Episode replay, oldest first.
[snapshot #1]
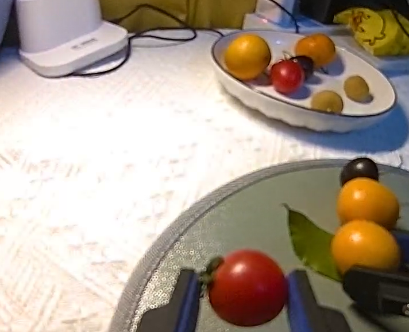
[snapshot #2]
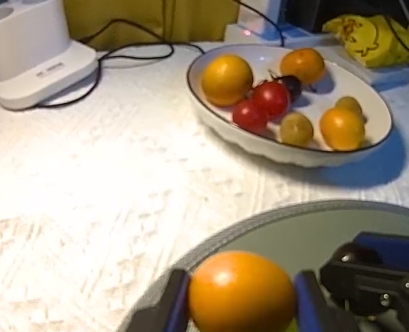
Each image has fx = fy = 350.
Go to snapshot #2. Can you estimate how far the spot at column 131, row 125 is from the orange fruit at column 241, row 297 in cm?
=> 19.4 cm
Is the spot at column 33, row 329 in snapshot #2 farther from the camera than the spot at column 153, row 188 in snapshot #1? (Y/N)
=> N
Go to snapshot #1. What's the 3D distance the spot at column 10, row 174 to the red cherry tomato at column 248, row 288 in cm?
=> 17.1 cm
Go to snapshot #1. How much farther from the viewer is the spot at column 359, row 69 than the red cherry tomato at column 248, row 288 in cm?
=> 24.2 cm
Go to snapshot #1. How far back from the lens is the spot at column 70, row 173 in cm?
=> 20.8 cm
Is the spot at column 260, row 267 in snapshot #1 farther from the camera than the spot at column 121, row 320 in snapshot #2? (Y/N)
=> N
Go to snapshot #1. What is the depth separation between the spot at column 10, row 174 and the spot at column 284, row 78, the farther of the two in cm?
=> 9.2 cm
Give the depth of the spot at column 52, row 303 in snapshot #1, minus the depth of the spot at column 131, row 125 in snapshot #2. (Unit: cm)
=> -12.6 cm
